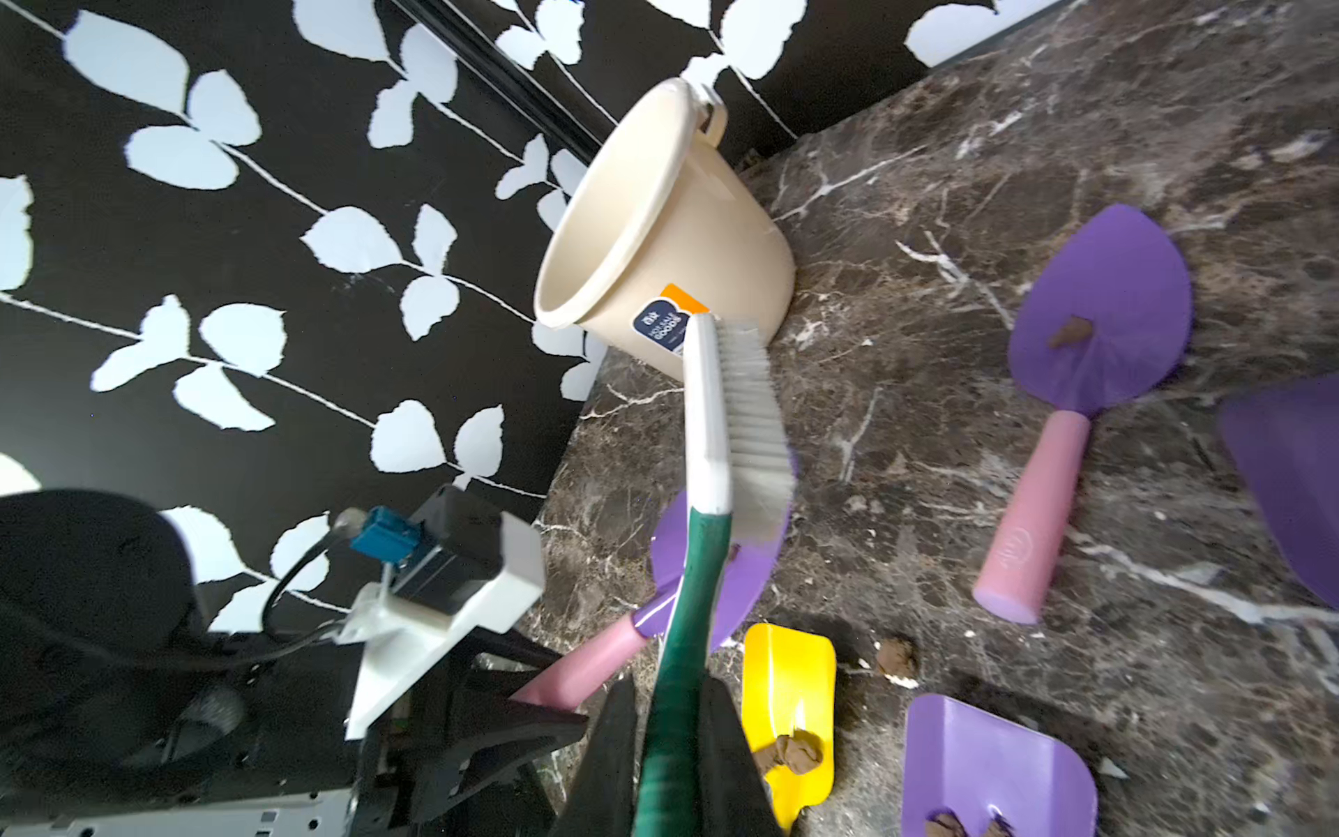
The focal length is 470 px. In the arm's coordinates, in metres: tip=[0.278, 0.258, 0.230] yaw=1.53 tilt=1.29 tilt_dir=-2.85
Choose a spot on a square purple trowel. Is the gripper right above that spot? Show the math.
Square purple trowel: at (983, 768)
Spot straight below the gripper: (1017, 772)
Offset right in the image ≈ -0.014 m
Offset up in the image ≈ 0.002 m
Image right, in the arm's axes = (cos(yaw), sin(yaw)) = (cos(1.53), sin(1.53)) = (0.041, 0.999)
Image up, in the arm's axes = (-sin(yaw), cos(yaw)) = (-0.999, 0.041)
Move = offset right · image right + offset up · image up = -0.014 · (0.041, 0.999) + 0.002 · (-0.999, 0.041) = (-0.003, -0.014) m
Target = tip + move = (0.278, 0.258) + (-0.003, -0.014) = (0.275, 0.244) m
Distance to move = √((-0.003)² + (-0.014)²) = 0.014 m
Lined up (within 0.02 m)? 0.014 < 0.02, so yes
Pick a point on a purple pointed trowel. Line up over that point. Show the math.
Purple pointed trowel: at (1099, 338)
Spot straight below the gripper: (1017, 772)
Offset right in the image ≈ 0.108 m
Offset up in the image ≈ 0.172 m
Image right, in the arm's axes = (cos(yaw), sin(yaw)) = (cos(1.53), sin(1.53)) = (0.041, 0.999)
Image up, in the arm's axes = (-sin(yaw), cos(yaw)) = (-0.999, 0.041)
Move = offset right · image right + offset up · image up = 0.108 · (0.041, 0.999) + 0.172 · (-0.999, 0.041) = (-0.167, 0.115) m
Target = tip + move = (0.278, 0.258) + (-0.167, 0.115) = (0.111, 0.373) m
Distance to move = √((-0.167)² + 0.115²) = 0.203 m
Lined up to begin with (within 0.02 m)? 0.203 ≥ 0.02, so no
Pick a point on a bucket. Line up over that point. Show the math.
Bucket: at (667, 245)
Spot straight below the gripper: (1017, 772)
Offset right in the image ≈ -0.065 m
Offset up in the image ≈ 0.299 m
Image right, in the arm's axes = (cos(yaw), sin(yaw)) = (cos(1.53), sin(1.53)) = (0.041, 0.999)
Image up, in the arm's axes = (-sin(yaw), cos(yaw)) = (-0.999, 0.041)
Move = offset right · image right + offset up · image up = -0.065 · (0.041, 0.999) + 0.299 · (-0.999, 0.041) = (-0.301, -0.053) m
Target = tip + move = (0.278, 0.258) + (-0.301, -0.053) = (-0.023, 0.205) m
Distance to move = √((-0.301)² + (-0.053)²) = 0.306 m
Lined up to begin with (within 0.02 m)? 0.306 ≥ 0.02, so no
